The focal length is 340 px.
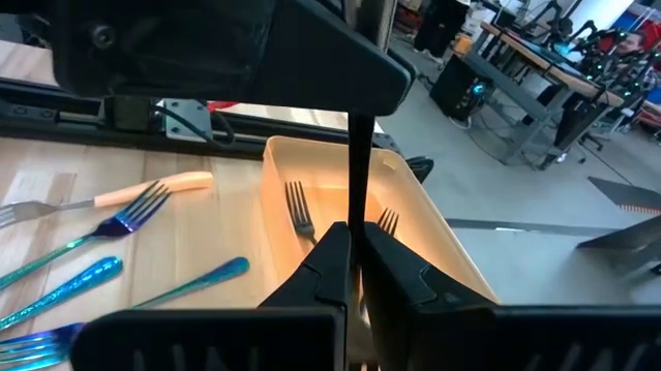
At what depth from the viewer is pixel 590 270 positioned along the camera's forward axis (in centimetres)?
231.4

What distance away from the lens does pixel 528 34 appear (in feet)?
10.409

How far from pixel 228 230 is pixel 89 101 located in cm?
22.4

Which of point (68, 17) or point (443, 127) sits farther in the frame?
point (443, 127)

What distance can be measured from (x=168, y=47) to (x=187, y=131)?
0.345m

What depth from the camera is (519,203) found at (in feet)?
8.809

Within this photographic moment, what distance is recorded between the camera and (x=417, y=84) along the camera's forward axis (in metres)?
3.971

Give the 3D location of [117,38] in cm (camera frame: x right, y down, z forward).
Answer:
(-4.9, -3.4, 7.6)

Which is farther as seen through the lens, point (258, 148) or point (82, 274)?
point (258, 148)

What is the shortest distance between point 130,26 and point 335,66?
48 millimetres

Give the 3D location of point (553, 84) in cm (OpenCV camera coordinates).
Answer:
(192.9, -87.6, 288.3)

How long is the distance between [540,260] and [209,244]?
242.2cm

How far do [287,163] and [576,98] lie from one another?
137.45 inches

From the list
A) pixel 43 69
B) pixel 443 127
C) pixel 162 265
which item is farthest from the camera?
pixel 443 127

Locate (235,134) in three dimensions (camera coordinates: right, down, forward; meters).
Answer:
(-0.126, -0.067, 0.447)

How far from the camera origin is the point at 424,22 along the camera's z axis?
4.343 m

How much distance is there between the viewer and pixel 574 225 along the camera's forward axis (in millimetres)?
2724

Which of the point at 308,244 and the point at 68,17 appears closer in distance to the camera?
the point at 68,17

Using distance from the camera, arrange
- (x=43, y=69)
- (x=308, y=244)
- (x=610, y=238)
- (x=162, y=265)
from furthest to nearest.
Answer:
(x=610, y=238) → (x=43, y=69) → (x=308, y=244) → (x=162, y=265)

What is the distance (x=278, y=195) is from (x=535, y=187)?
329.4 centimetres

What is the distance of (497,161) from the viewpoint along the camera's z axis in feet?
10.286

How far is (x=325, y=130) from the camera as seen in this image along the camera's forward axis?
21.03 inches

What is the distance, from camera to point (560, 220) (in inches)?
106.65
